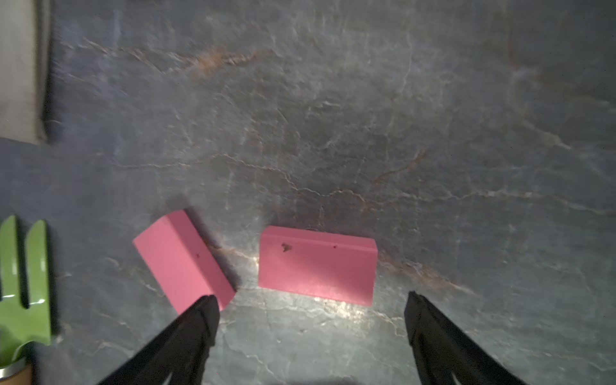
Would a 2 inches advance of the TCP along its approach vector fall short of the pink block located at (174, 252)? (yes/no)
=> No
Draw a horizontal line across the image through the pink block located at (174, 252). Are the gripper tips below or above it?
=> Below
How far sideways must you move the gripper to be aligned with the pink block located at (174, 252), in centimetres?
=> Left: 7.6 centimetres
